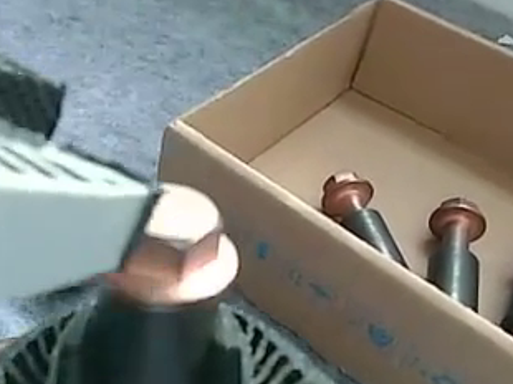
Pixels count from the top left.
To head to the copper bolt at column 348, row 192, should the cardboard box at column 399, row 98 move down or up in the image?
down
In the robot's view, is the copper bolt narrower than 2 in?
Yes
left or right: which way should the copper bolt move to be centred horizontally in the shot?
left
